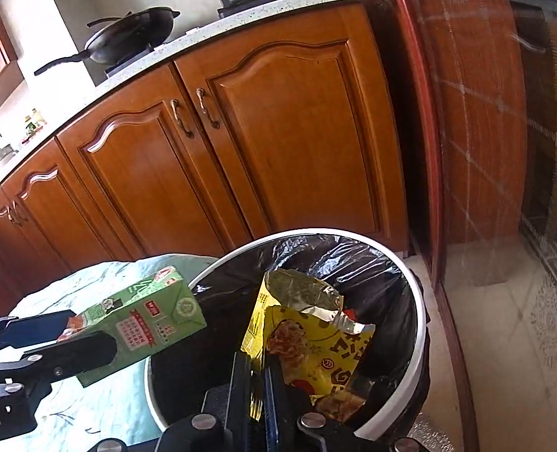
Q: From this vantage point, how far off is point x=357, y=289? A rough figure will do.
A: It's roughly 9 inches from the lens.
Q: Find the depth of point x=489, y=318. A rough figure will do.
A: It's about 15 inches away.
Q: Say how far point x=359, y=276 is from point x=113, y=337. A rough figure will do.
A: It comes to 7 inches.
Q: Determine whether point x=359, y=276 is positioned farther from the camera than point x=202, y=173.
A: No
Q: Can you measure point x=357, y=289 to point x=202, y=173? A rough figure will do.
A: About 25 inches, straight-line.
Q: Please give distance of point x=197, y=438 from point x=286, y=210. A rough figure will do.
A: ~31 inches
